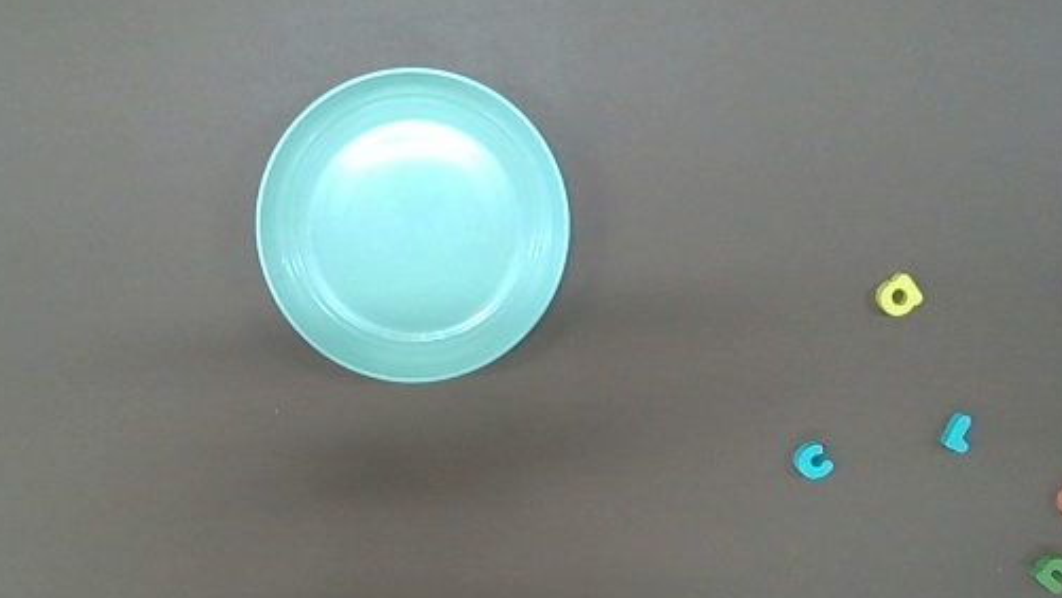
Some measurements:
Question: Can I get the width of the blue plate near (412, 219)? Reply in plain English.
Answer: In reality, the blue plate near (412, 219) is 197 millimetres wide.

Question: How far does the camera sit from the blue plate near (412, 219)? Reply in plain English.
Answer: The estimated depth of the blue plate near (412, 219) from the camera is 534 millimetres.

